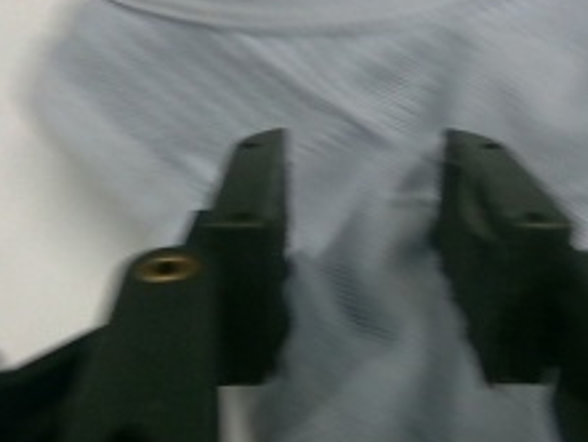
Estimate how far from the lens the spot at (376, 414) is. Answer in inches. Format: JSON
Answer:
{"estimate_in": 4}
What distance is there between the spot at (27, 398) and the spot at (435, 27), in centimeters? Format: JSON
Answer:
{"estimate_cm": 13}
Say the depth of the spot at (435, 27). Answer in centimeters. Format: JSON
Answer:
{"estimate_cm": 15}
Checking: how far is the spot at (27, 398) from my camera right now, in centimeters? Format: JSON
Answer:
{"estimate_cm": 7}
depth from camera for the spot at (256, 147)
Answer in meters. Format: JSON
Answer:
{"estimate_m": 0.10}
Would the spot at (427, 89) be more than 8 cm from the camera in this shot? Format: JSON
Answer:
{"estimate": true}
